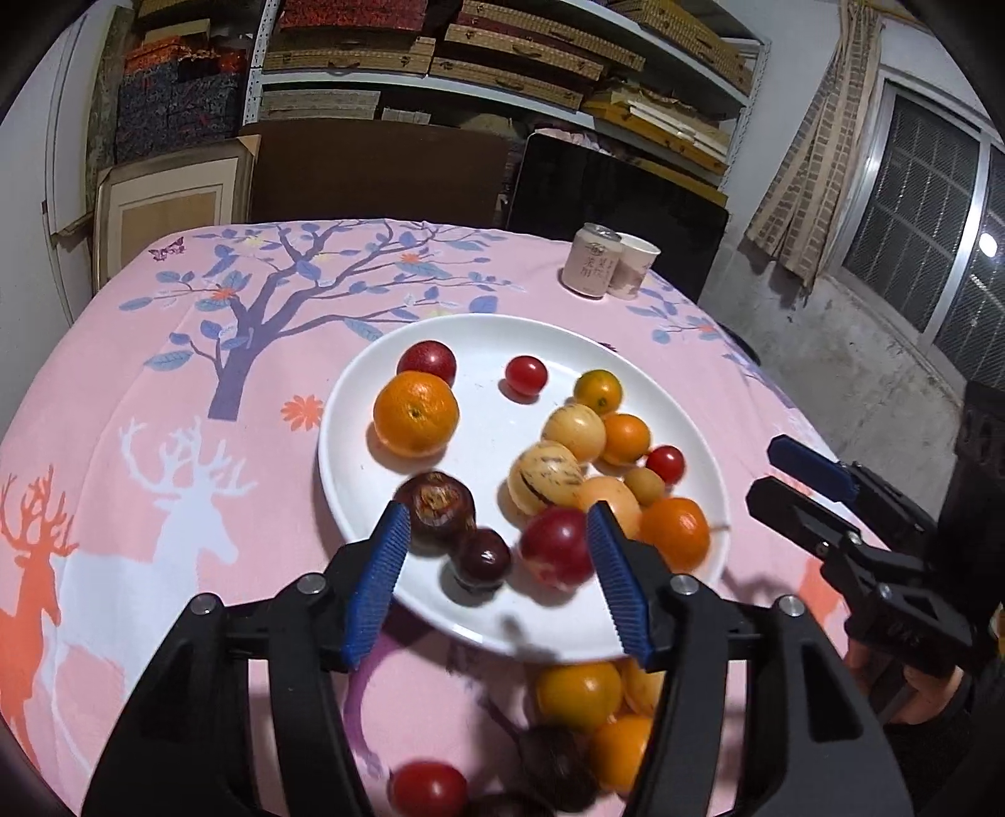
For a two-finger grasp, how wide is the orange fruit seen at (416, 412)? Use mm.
I'd put it at 46 mm.

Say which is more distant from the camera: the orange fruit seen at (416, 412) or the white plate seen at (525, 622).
The orange fruit is further.

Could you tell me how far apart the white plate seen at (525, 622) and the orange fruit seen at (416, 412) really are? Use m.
~0.116 m

